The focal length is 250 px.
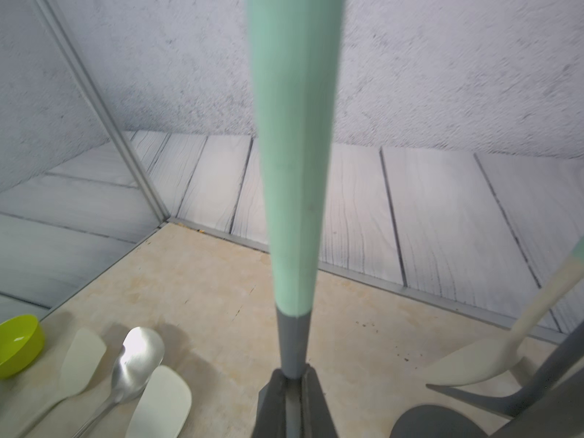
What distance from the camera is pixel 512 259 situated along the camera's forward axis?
0.344 metres

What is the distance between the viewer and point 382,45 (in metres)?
0.308

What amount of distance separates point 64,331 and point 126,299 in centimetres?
12.0

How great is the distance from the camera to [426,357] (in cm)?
35.7

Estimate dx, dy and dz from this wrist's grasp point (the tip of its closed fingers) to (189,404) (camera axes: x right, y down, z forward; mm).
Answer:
(-145, 185, 238)

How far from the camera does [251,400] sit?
1.150 ft

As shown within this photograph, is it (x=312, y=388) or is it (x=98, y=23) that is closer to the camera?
(x=312, y=388)

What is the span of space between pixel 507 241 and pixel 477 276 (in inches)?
2.79

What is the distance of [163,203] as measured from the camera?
0.766 meters

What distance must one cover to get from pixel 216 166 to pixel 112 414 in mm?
452

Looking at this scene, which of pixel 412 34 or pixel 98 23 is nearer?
pixel 412 34

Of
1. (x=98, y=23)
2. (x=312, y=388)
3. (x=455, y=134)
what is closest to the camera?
(x=312, y=388)

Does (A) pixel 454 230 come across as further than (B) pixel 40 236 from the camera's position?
No

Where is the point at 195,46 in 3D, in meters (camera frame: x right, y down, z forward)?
(-0.162, -0.267, 0.429)

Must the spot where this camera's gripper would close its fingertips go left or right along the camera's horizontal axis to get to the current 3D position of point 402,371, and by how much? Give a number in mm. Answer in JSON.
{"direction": "right", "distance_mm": 161}

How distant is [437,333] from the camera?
382 mm

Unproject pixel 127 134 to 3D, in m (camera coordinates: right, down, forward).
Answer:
(-0.432, -0.206, 0.663)

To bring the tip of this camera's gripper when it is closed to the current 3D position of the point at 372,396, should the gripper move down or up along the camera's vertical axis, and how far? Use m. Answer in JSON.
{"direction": "down", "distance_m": 0.177}

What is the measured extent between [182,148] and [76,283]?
0.425 metres

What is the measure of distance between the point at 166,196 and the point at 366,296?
0.620m

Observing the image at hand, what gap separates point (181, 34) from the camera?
428 mm

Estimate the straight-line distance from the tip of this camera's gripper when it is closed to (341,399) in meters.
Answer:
0.310

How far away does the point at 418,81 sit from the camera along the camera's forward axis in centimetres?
31.0

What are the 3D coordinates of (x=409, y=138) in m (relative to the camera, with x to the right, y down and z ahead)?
(0.166, -0.104, 0.348)

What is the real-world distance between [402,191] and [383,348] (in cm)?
23.3

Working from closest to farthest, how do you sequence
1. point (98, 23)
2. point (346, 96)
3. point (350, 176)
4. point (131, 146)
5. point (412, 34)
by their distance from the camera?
point (412, 34) → point (346, 96) → point (350, 176) → point (98, 23) → point (131, 146)

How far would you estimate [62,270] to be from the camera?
601 millimetres
